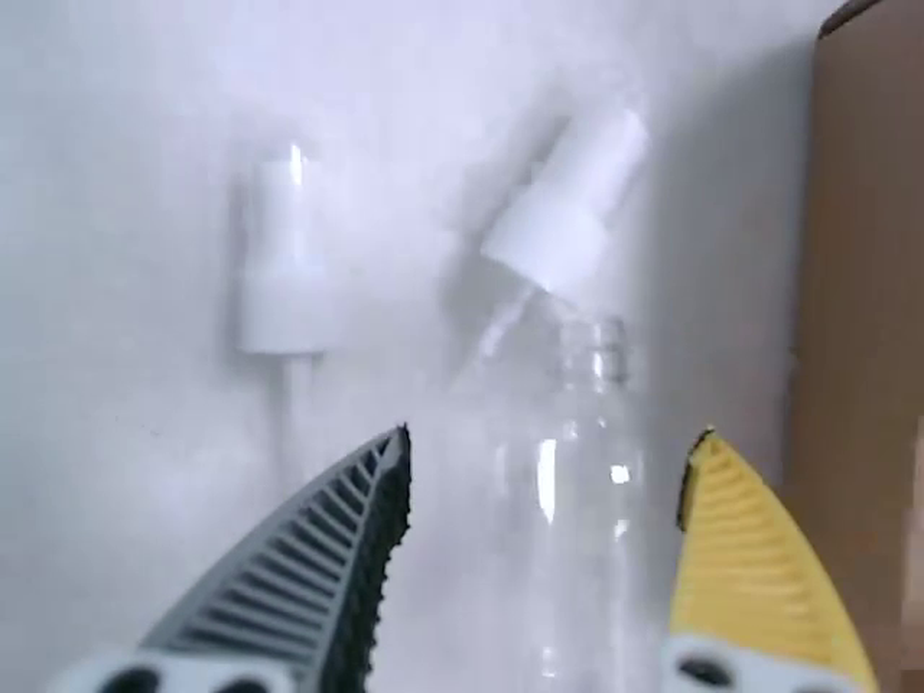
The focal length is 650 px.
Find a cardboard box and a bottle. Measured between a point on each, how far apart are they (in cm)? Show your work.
Cardboard box: pixel (858, 381), depth ≈ 12.6 cm
Bottle: pixel (572, 520), depth ≈ 16.0 cm
Offset across the image ≈ 6.1 cm
Depth offset = 16.0 − 12.6 = 3.4 cm
Total distance = √(offset across the image² + depth offset²) = √(6.1² + 3.4²) = 7.0 cm
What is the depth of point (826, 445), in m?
0.139
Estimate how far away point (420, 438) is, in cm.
15.8
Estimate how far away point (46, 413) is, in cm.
16.0
